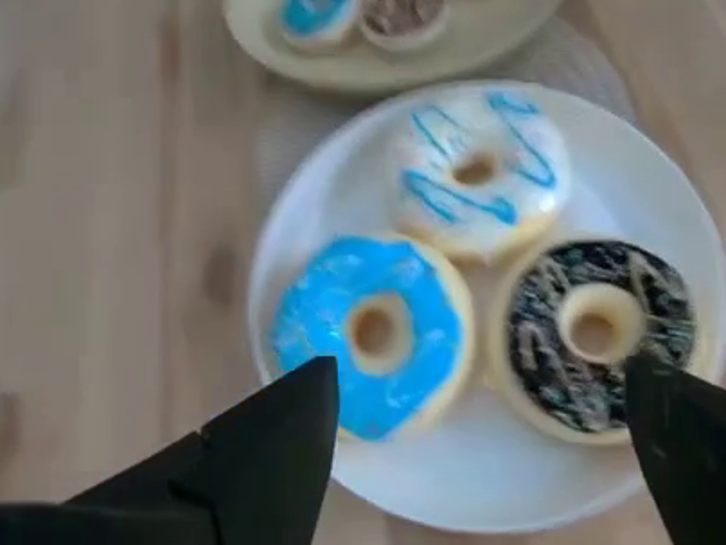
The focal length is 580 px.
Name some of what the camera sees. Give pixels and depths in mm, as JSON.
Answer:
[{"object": "donuts", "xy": [374, 335], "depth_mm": 221}]

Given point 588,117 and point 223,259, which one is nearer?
point 588,117

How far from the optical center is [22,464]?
0.912ft

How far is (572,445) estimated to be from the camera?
213 mm

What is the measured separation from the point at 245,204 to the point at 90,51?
0.177 metres

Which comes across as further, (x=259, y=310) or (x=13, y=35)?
(x=13, y=35)

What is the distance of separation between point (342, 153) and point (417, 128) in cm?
3.6

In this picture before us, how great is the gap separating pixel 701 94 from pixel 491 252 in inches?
6.14

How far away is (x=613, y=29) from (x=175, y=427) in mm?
306

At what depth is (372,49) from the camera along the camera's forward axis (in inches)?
12.89

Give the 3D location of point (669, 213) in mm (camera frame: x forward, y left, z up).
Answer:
(234, -130, 25)

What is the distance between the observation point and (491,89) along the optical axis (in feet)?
0.859

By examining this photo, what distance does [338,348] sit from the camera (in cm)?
22.1

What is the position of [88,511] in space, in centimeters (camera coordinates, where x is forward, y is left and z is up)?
(4.3, 1.9, -1.7)

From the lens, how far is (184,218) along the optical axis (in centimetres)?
32.1

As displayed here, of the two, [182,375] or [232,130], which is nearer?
[182,375]

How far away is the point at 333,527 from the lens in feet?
0.765

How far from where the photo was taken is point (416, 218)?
24.0cm
